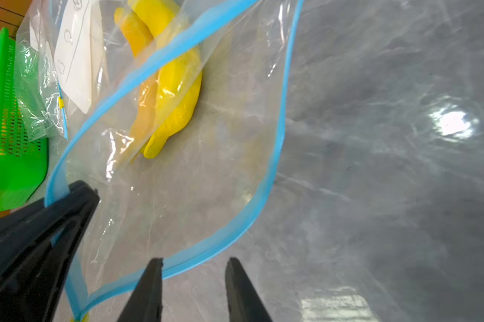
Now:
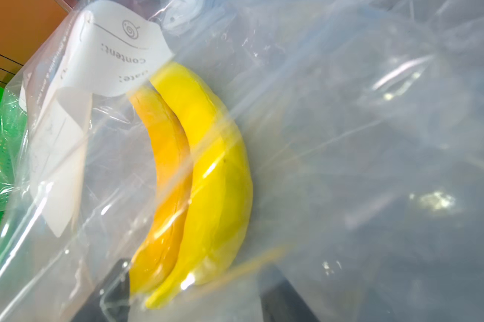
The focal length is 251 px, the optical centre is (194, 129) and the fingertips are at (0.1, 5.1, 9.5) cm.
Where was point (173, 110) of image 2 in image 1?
[145, 23]
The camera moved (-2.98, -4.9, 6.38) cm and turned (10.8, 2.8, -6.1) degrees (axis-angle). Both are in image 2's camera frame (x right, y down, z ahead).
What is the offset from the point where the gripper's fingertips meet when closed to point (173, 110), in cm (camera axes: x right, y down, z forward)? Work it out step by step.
Match in image 1: (145, 23)
Lens distortion: small, but non-square pixels can throw off triangulation
Depth by eye ≈ 16.3 cm
Right of the camera = (x − centre x) × depth ÷ focal length = (173 − 194) × 16.3 ÷ 251 = -1.4 cm
Down from the camera = (y − centre y) × depth ÷ focal length = (110 − 129) × 16.3 ÷ 251 = -1.2 cm
Offset = (right, down, depth) − fingertips = (-1.4, -1.2, 16.3) − (0.1, 5.1, 9.5) = (-1.5, -6.3, 6.8) cm
Would the fingertips close on that exact spot? no
